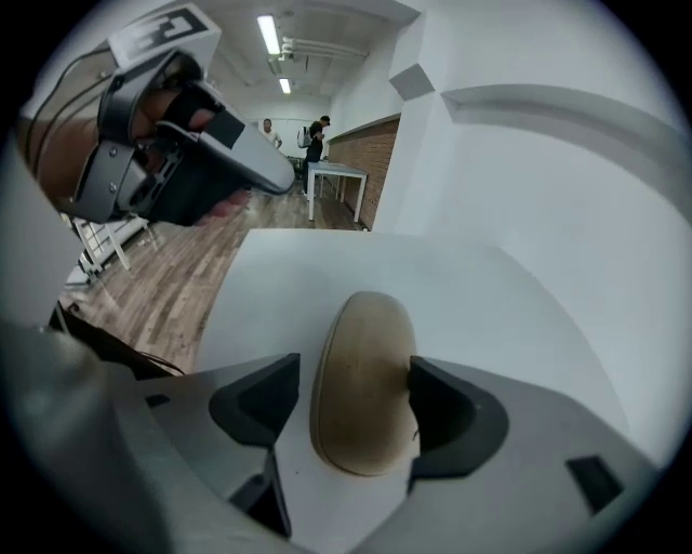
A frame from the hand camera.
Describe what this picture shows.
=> A fisheye view shows a gripper around an object on a white surface, with a hand holding another device at the upper left and people standing in the room behind.
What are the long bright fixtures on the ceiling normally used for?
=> They are used to light the room.
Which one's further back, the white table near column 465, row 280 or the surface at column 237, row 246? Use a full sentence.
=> Comparing the surface at column 237, row 246 and the white table near column 465, row 280, the more distant object is the surface at column 237, row 246.
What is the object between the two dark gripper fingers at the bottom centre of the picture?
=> It is a smooth, tan, elongated oval object that looks like a case.
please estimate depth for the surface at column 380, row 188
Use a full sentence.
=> The scene depth at the surface at column 380, row 188 is 70.7 in.
